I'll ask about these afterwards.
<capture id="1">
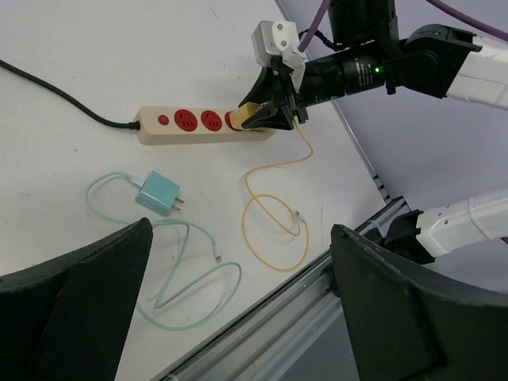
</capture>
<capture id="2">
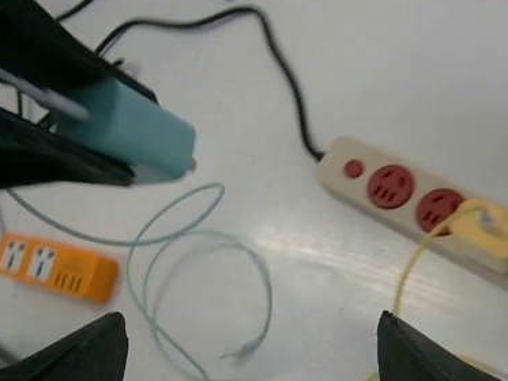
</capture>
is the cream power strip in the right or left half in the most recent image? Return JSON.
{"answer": "right"}

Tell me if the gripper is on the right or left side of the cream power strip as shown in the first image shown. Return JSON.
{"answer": "right"}

